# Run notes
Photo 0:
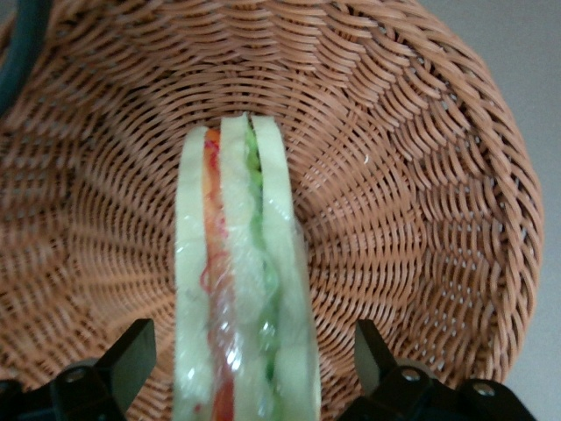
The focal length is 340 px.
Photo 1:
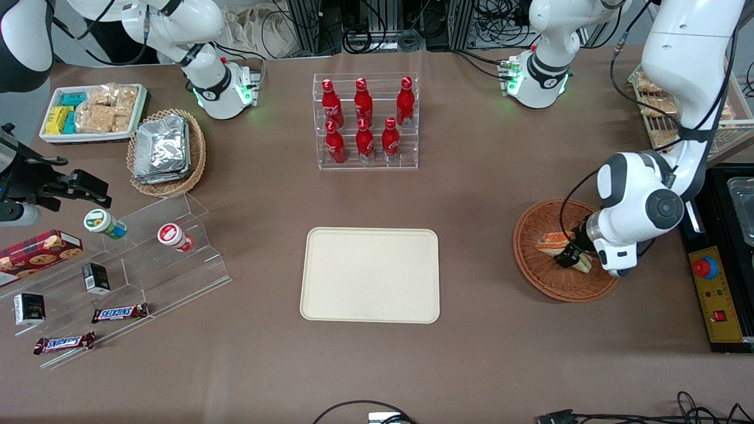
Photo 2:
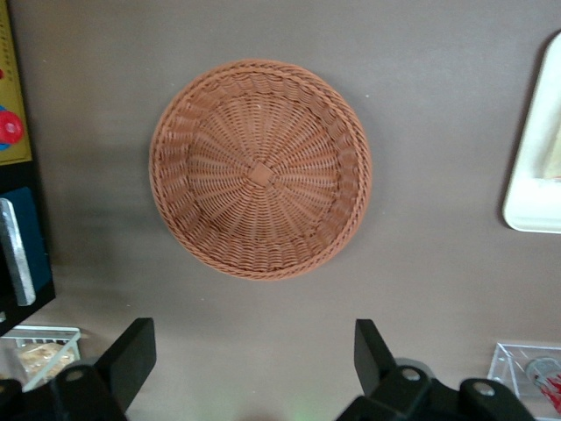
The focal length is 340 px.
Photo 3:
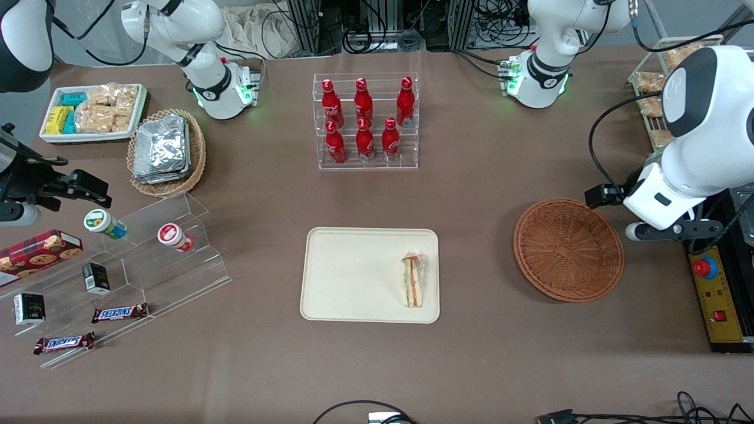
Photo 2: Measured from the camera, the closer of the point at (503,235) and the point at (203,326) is the point at (503,235).
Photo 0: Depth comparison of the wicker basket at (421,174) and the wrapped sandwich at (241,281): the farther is the wicker basket.
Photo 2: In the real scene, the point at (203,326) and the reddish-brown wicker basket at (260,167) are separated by 308mm, point to point.
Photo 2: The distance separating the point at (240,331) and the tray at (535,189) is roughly 507mm.
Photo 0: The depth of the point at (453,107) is 145mm.
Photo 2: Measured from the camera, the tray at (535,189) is 475mm away.
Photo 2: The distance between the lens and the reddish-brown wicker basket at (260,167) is 480mm.
